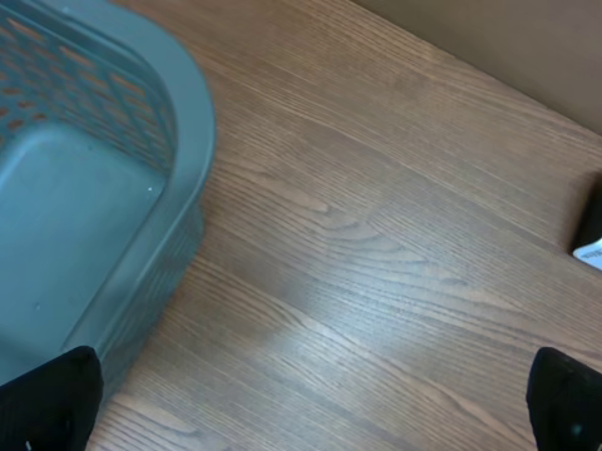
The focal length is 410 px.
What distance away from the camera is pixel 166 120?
21.7 centimetres

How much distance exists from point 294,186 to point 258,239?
75 mm

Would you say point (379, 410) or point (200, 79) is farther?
point (379, 410)

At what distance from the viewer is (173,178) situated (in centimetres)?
19.3

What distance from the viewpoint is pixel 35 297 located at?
43.2cm

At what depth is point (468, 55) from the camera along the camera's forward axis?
0.510 meters

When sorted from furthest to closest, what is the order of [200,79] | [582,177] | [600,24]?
[582,177] > [600,24] > [200,79]

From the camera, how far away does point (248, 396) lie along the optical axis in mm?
439

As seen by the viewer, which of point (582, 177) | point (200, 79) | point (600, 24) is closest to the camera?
point (200, 79)

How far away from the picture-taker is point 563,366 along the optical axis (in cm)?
7.9

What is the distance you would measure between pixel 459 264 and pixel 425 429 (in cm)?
18.8

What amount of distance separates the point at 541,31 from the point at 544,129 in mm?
125

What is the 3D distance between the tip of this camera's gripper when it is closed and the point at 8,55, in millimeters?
354

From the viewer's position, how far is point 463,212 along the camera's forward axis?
19.06 inches

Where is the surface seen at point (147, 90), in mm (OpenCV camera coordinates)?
(-87, -77, 232)

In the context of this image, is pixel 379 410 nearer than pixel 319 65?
Yes

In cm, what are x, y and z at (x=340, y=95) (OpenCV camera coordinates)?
(4.9, -15.9, 49.9)

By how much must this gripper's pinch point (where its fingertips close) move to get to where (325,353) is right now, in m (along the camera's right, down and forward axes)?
(0.026, 0.108, 0.355)

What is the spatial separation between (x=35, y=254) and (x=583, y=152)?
25.85 inches

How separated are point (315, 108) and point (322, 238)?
6.27 inches

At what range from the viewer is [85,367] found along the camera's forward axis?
9.0cm

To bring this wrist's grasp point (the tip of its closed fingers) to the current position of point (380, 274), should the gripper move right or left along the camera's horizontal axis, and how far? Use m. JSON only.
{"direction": "right", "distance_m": 0.091}

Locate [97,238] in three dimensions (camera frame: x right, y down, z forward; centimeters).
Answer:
(-22.1, 1.4, 44.3)

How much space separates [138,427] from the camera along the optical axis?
0.428m

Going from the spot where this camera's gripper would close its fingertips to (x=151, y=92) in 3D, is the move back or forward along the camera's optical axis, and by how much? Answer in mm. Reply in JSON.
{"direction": "forward", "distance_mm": 133}

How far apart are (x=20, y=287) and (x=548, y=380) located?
0.496 meters
